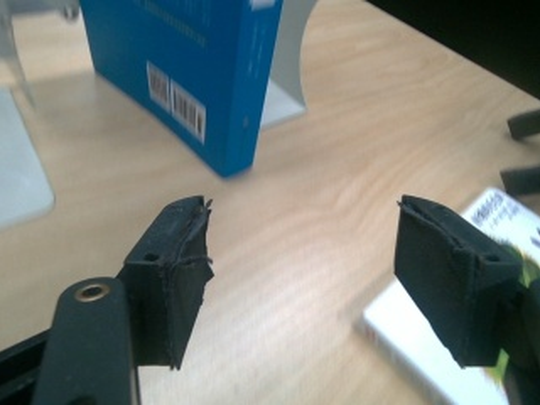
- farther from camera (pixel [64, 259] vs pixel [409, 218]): Pixel [64, 259].
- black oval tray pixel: Not in the image.
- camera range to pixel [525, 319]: 6 cm.
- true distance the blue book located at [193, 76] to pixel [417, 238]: 18 cm.
